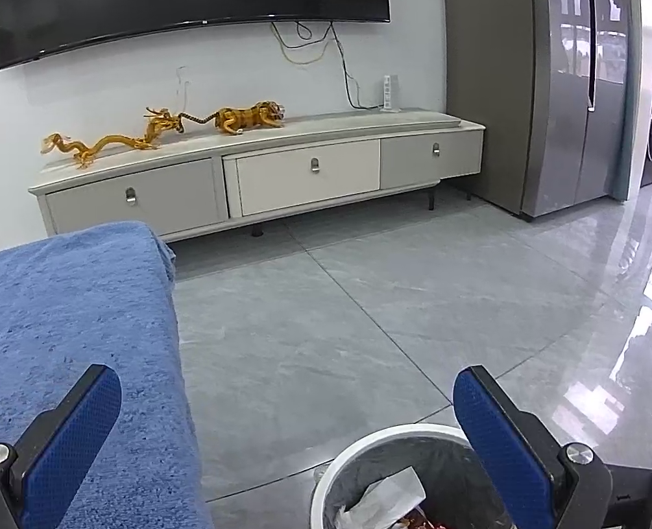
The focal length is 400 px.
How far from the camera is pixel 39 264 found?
423mm

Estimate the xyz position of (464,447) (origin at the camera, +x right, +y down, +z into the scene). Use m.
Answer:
(0.181, 0.233, 0.452)

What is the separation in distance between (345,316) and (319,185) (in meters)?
0.556

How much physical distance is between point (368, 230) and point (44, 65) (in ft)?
4.667

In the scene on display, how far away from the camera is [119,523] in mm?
171

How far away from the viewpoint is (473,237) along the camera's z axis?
5.085ft

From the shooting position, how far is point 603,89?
1.525 m

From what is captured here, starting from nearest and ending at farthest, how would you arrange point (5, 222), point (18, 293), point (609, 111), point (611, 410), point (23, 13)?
point (18, 293)
point (611, 410)
point (23, 13)
point (5, 222)
point (609, 111)

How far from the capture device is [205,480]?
0.661 m

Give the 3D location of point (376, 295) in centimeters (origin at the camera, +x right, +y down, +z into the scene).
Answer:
(15.4, 9.6, 120.9)

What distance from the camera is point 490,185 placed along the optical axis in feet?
5.885

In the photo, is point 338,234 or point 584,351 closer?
point 584,351

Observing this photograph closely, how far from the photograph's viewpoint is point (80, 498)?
0.589 ft

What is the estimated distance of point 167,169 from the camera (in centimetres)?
117.0

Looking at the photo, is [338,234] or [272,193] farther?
[338,234]

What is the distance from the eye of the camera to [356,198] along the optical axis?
156.4 cm

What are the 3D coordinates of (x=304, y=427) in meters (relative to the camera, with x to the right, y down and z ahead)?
(-0.040, 0.342, 0.788)

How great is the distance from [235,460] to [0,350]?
1.761 feet

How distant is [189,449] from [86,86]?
1.418 metres

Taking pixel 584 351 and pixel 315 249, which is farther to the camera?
pixel 315 249

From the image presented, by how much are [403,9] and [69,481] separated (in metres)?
1.998

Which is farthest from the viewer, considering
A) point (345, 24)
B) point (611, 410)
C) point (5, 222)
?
point (345, 24)

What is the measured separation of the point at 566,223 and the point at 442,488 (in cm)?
164.0
